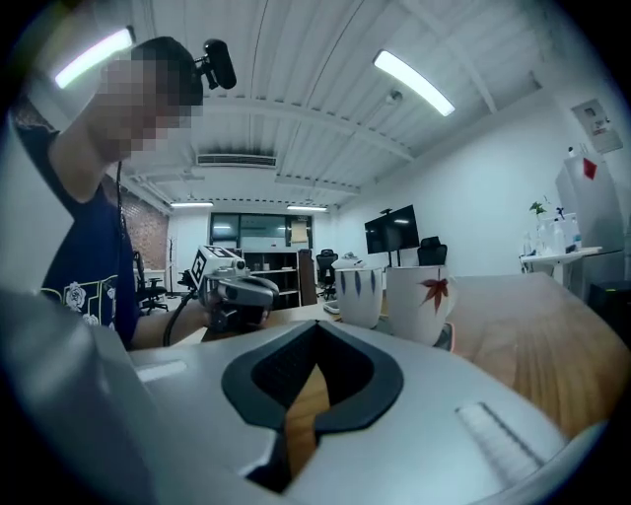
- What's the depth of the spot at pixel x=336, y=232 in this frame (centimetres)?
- 523.7 cm.
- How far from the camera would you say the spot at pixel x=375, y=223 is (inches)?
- 120.0 in.
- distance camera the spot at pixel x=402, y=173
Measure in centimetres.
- 275.1 cm.
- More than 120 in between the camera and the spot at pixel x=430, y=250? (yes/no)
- No.
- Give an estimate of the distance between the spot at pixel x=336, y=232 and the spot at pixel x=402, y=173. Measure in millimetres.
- 2942 mm.
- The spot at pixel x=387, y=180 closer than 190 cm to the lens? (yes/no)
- No.
